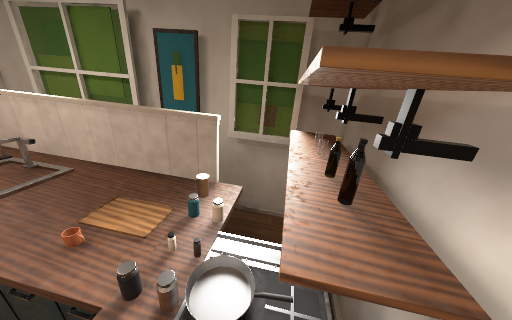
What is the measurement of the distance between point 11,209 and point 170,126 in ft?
3.718

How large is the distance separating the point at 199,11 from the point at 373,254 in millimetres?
2677

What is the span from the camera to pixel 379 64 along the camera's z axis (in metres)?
0.279

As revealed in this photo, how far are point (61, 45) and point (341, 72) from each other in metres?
3.635

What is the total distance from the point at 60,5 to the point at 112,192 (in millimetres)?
2437

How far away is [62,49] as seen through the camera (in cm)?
242.8

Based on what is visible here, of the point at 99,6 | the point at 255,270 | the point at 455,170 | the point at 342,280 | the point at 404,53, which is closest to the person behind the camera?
the point at 404,53

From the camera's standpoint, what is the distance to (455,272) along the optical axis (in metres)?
0.687

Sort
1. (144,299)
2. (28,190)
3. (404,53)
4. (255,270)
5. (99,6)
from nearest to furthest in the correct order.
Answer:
1. (404,53)
2. (144,299)
3. (255,270)
4. (28,190)
5. (99,6)

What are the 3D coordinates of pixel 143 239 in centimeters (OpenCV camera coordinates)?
(-66.1, 46.7, 109.1)

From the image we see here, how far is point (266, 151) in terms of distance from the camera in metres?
2.537

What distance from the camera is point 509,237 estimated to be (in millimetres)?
546

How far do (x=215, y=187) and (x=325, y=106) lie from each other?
119.6cm

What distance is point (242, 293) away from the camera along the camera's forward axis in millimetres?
845

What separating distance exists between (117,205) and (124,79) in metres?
1.898

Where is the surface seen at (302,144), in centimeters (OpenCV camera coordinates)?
(39.3, -13.1, 156.9)

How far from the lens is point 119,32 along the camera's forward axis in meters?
2.225

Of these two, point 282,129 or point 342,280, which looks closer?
point 342,280

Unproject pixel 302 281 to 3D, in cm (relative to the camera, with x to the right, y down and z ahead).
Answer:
(11.7, 30.6, 46.7)

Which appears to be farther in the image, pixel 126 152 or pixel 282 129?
pixel 282 129

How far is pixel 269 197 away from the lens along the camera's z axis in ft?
9.150

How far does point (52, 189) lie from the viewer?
1.460 metres

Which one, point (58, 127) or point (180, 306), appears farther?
point (58, 127)
